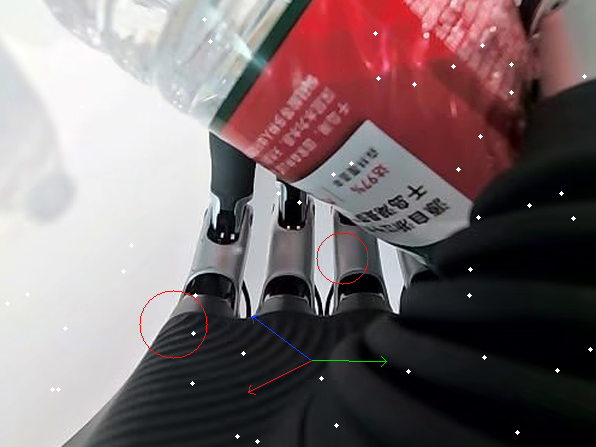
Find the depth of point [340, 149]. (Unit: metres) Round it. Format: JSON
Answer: {"result_m": 0.07}
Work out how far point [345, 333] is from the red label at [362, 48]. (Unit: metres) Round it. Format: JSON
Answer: {"result_m": 0.05}
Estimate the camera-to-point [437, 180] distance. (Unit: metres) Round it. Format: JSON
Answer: {"result_m": 0.07}
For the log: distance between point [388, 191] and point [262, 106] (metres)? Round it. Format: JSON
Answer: {"result_m": 0.03}
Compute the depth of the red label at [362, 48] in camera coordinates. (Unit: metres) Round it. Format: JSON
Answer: {"result_m": 0.06}
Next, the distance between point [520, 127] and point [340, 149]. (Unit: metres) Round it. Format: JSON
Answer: {"result_m": 0.03}
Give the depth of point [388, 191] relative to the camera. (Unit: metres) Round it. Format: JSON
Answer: {"result_m": 0.07}
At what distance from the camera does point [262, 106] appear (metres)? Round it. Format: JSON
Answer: {"result_m": 0.06}
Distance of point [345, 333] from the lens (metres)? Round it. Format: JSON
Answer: {"result_m": 0.07}
